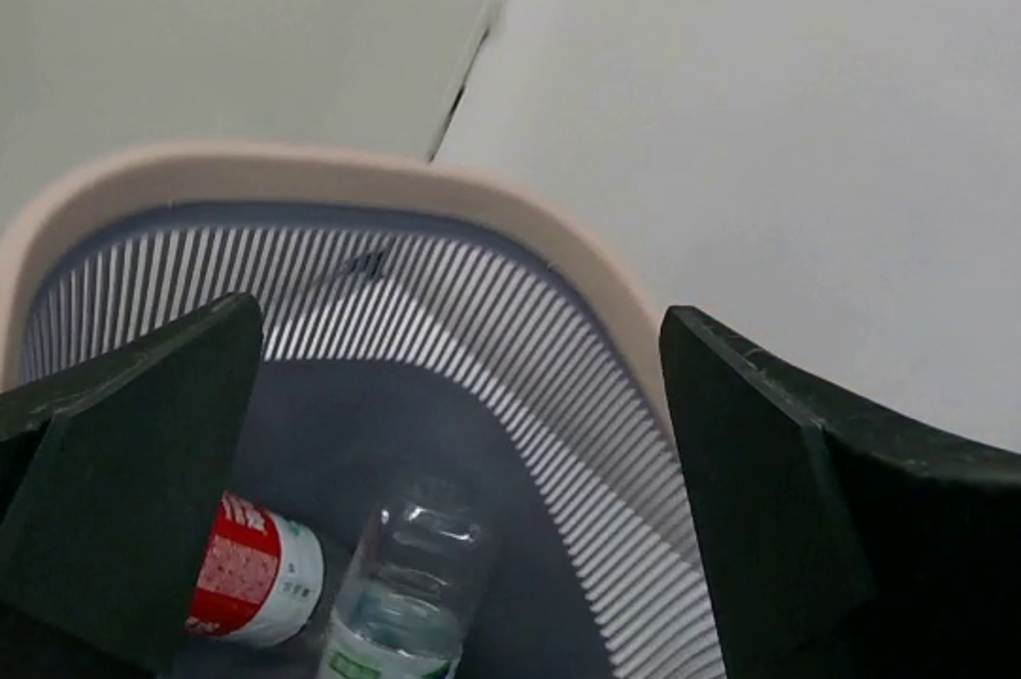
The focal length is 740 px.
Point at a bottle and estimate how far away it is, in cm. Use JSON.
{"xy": [414, 587], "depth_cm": 37.2}
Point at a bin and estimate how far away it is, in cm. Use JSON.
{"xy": [451, 329], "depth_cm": 38.0}
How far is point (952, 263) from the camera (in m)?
0.470
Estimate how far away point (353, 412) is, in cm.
40.7
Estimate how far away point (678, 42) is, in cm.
54.5
